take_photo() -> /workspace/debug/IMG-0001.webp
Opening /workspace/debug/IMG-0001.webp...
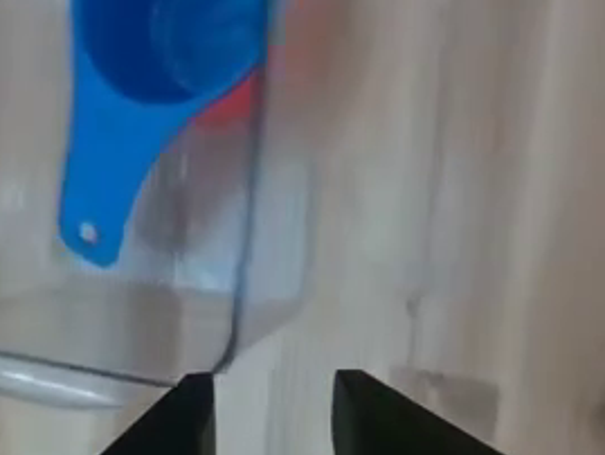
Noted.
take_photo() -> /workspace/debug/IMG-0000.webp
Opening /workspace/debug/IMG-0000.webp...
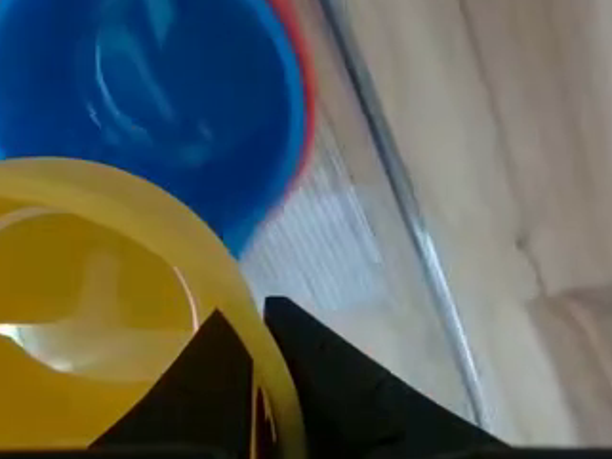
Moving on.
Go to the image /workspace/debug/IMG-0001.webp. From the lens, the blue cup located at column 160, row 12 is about 27.8 cm away.
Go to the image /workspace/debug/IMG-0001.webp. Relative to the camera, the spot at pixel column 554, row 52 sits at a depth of 27.0 cm.
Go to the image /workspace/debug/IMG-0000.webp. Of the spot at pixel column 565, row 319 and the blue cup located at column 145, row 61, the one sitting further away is the spot at pixel column 565, row 319.
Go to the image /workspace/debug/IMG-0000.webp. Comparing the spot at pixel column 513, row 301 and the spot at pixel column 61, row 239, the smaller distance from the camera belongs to the spot at pixel column 61, row 239.
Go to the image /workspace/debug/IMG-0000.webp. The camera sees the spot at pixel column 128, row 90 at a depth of 16.7 cm.
